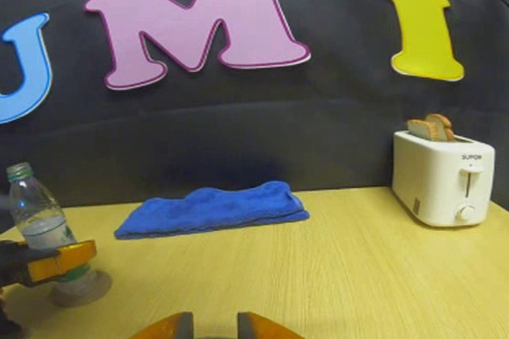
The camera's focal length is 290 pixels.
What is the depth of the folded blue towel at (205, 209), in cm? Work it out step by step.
Actual size ≈ 33.9 cm
Edges: (125, 219), (298, 199)
Size in the image = sqrt((298 - 125)^2 + (219 - 199)^2) = 174 px
Depth = focal length * actual size / size in the image = 290 * 33.9 / 174 = 56.5 cm
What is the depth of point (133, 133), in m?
0.56
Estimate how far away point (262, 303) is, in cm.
31.2
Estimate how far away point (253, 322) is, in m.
0.13
